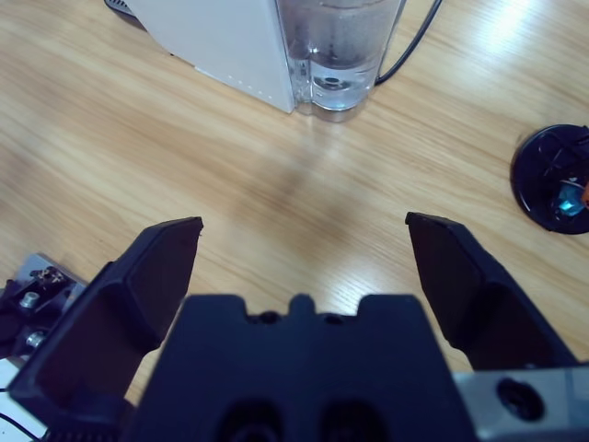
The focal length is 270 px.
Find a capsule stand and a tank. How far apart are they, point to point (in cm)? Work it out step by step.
Capsule stand: pixel (552, 180), depth ~ 25.5 cm
Tank: pixel (336, 55), depth ~ 19.3 cm
Offset across the image ~ 22.7 cm
Depth offset = 25.5 - 19.3 = 6.2 cm
Straight-line distance = sqrt(offset across the image**2 + depth offset**2) = sqrt(22.7**2 + 6.2**2) = 23.5 cm
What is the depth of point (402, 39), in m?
0.293
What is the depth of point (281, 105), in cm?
28.3
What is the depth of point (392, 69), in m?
0.287
